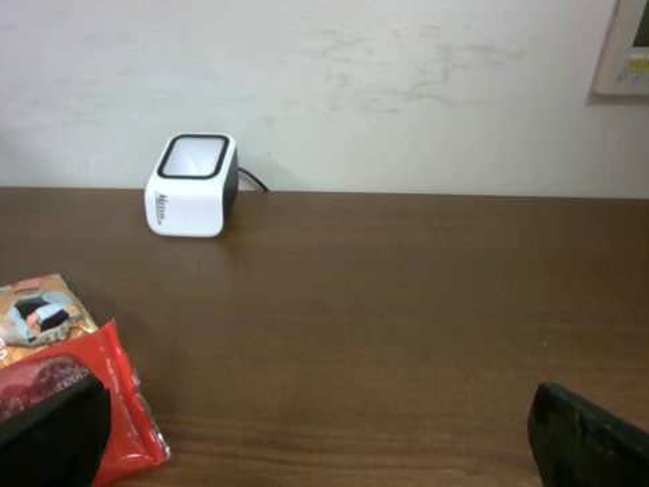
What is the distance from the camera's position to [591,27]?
1.754 ft

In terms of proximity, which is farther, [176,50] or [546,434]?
[176,50]

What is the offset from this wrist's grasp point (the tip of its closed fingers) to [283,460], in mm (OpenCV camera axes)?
(-23, 98, 171)

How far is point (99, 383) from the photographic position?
91 mm

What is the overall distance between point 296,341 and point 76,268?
25.6 centimetres

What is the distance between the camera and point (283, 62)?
1.823ft

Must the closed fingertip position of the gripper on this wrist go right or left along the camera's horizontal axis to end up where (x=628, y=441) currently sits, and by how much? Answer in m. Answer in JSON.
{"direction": "right", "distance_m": 0.048}

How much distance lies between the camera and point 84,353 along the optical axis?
291 millimetres

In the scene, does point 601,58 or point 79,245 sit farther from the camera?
point 601,58

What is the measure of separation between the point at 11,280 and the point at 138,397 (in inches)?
9.85

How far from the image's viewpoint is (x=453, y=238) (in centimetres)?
51.7

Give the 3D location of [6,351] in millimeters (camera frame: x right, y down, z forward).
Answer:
(-222, 75, 299)

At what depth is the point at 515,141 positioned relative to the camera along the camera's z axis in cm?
60.4

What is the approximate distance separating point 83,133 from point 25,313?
0.37 m

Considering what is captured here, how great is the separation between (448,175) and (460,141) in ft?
0.17

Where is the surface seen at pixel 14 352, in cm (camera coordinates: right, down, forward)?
(-21.6, 7.6, 30.0)

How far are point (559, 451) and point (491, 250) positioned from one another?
434mm

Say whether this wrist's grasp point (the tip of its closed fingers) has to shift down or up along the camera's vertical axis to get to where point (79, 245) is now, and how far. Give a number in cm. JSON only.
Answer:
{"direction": "up", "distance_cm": 3.2}

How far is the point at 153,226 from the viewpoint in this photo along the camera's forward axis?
0.50m

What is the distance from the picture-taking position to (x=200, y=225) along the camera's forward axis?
1.633 feet

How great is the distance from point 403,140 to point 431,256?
200 millimetres

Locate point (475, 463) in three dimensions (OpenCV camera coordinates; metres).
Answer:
(0.092, 0.133, 0.267)

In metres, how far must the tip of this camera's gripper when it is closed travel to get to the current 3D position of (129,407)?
0.23

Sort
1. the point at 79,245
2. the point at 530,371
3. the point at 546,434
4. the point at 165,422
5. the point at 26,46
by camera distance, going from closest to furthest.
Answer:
the point at 546,434 < the point at 165,422 < the point at 530,371 < the point at 79,245 < the point at 26,46

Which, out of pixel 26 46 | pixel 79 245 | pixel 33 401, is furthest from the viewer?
pixel 26 46

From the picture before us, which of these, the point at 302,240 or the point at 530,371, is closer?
the point at 530,371

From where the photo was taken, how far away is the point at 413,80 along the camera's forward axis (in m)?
0.56
